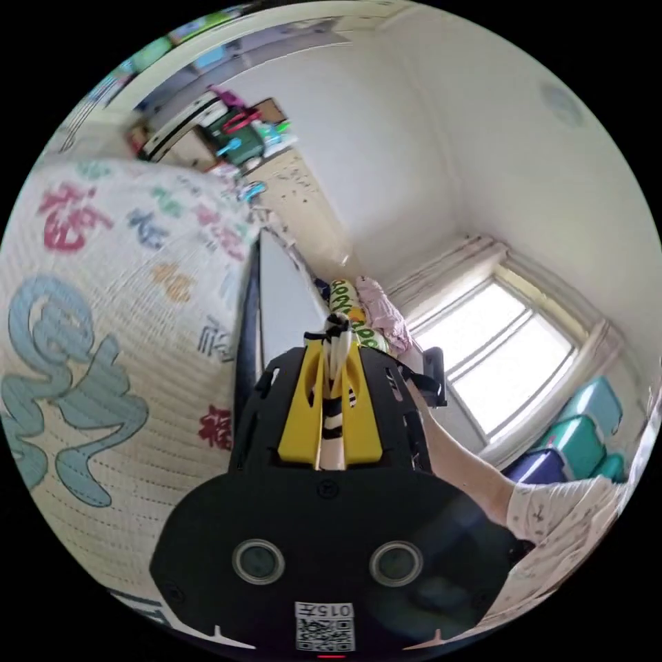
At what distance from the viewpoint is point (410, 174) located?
206.8 centimetres

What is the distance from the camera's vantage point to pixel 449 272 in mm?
2528

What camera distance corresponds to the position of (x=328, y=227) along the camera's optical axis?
92.98 inches

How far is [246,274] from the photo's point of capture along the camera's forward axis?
22.53 inches

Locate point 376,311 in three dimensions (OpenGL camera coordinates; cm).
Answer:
(47.1, 27.8, -200.7)

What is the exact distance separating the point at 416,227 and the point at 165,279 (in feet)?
11.23

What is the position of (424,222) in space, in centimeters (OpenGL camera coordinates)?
(152.8, 190.9, -266.9)

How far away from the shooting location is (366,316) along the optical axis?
206.8 cm

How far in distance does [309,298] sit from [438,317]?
2.26m

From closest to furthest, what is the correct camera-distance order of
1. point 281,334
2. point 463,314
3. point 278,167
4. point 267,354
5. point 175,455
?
1. point 175,455
2. point 267,354
3. point 281,334
4. point 278,167
5. point 463,314

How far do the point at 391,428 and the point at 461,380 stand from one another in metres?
2.56

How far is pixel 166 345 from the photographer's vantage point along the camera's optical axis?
19.6 centimetres

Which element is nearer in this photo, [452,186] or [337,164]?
[337,164]

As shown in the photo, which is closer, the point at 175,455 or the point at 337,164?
the point at 175,455

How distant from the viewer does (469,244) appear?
2.57m

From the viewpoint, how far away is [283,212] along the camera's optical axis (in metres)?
2.01

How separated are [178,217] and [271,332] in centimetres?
39.7

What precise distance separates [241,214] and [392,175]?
2296 mm

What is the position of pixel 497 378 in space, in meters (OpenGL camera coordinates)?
(1.954, -0.489, -1.763)

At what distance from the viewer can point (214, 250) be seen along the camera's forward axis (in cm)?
43.8

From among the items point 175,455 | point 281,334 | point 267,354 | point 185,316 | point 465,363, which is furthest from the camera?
point 465,363

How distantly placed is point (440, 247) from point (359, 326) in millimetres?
2577
